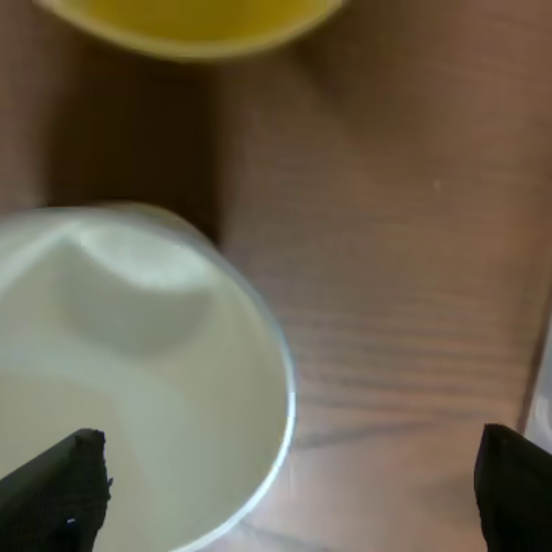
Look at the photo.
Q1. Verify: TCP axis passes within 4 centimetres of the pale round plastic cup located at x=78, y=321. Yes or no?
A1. no

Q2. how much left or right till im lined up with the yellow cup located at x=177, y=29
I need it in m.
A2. Just about 0.032 metres to the left.

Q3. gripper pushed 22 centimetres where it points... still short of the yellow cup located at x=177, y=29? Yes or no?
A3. no

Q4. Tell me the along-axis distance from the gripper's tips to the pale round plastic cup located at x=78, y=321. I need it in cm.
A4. Something like 6.7 centimetres.

